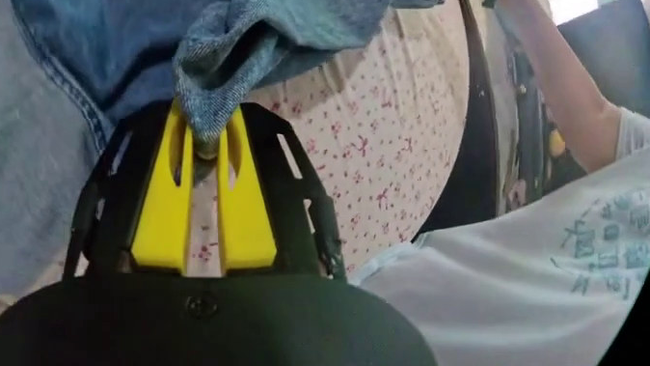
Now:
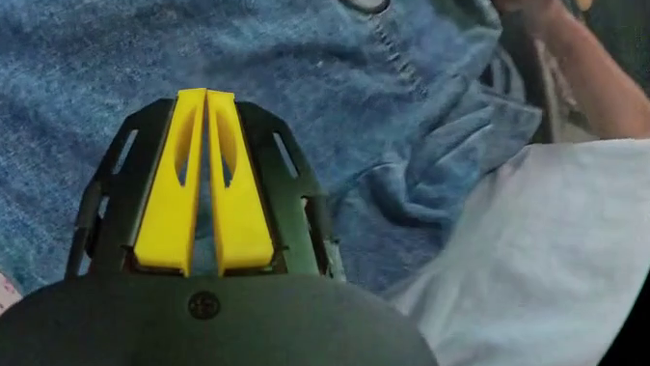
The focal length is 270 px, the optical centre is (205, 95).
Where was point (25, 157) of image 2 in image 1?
hidden
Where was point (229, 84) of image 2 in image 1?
hidden
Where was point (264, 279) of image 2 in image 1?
on the gripper
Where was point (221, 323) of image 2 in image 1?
on the gripper
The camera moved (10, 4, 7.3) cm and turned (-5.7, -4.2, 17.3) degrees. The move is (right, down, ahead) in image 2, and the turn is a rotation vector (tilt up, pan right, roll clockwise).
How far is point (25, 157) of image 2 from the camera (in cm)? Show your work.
In image 1: hidden, so can't triangulate
Depth ≈ 16.1 cm
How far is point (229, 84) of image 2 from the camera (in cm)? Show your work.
In image 1: hidden, so can't triangulate
Depth ≈ 19.2 cm
